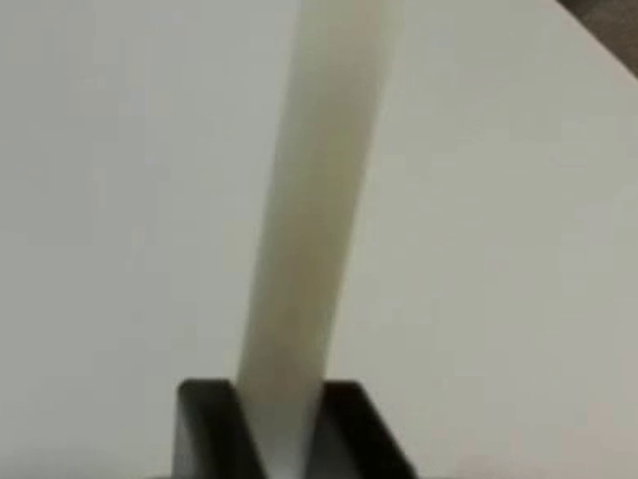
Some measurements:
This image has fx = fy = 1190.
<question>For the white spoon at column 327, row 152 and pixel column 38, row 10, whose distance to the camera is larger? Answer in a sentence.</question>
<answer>Pixel column 38, row 10 is the more distant one.</answer>
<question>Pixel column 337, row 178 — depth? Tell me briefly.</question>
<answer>Roughly 0.155 metres.</answer>
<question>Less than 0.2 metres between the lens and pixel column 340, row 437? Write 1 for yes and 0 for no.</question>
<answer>1</answer>
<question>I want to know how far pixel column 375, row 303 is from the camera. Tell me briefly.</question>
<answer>About 0.362 metres from the camera.</answer>
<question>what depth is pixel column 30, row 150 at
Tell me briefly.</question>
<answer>0.319 metres, roughly.</answer>
